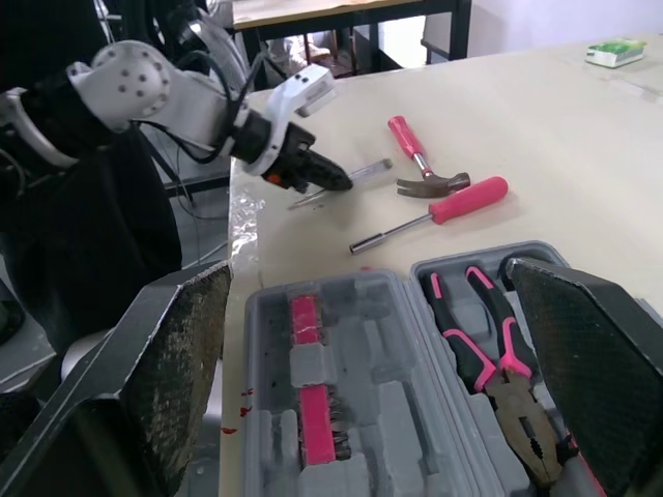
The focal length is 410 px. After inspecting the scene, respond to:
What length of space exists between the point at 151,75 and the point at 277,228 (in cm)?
17.3

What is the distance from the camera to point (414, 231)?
1.241ft

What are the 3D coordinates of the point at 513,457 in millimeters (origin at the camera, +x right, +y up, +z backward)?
(95, -107, -209)

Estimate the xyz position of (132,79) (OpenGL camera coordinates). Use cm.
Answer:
(-15.8, 13.7, -31.6)

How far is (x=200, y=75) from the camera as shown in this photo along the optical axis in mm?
342

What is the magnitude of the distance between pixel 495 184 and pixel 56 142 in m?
0.384

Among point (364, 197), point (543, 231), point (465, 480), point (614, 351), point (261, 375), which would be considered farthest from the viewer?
point (364, 197)

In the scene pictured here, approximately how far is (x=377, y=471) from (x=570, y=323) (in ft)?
0.583

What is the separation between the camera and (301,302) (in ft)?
1.005

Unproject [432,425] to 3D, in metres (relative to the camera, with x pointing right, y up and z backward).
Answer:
(0.057, -0.097, -0.226)

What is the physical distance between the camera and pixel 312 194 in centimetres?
44.8

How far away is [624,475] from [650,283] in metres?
0.308

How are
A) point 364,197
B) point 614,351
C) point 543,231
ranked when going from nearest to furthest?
1. point 614,351
2. point 543,231
3. point 364,197

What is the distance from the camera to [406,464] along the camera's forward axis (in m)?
0.215

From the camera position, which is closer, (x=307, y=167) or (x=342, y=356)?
(x=342, y=356)

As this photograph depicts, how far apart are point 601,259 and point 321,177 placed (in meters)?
0.261

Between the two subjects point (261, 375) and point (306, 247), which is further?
point (306, 247)

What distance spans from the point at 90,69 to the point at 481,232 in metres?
0.356

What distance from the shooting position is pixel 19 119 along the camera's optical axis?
30.9 cm

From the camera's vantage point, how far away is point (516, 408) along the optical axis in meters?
0.226

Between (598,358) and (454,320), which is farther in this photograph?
(454,320)

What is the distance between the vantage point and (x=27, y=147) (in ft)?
1.037

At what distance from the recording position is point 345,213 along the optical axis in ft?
1.351
